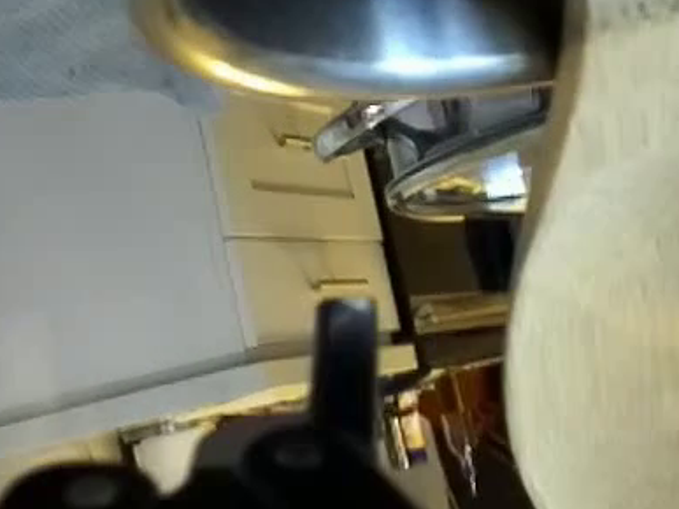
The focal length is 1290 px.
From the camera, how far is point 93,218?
6.431ft

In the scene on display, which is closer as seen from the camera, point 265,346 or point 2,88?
point 2,88

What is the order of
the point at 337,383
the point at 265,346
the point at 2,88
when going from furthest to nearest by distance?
the point at 265,346 → the point at 2,88 → the point at 337,383

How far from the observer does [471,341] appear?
8.171 feet

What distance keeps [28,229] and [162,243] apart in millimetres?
254

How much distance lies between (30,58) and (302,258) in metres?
1.42

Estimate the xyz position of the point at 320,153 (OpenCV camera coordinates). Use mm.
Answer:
(-8, -46, 586)

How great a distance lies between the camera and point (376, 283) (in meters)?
2.21

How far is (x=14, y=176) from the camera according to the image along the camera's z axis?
2042 mm

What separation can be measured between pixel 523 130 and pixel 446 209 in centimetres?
14.7

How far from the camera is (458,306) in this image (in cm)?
247.6

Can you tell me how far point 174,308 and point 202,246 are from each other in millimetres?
101

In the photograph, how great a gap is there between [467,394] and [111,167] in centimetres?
185.8

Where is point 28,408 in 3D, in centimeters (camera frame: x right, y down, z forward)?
(-47.9, 23.8, 202.1)

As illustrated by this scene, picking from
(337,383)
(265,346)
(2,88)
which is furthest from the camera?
(265,346)

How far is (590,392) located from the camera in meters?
0.21

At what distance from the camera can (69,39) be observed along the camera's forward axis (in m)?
0.59

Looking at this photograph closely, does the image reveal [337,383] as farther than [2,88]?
No

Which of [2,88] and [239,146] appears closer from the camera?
[2,88]

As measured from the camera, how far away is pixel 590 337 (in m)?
0.20

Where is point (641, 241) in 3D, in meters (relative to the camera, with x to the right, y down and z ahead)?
(0.046, -0.002, 0.194)

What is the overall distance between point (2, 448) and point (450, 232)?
95.7 cm

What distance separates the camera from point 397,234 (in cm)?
232.7
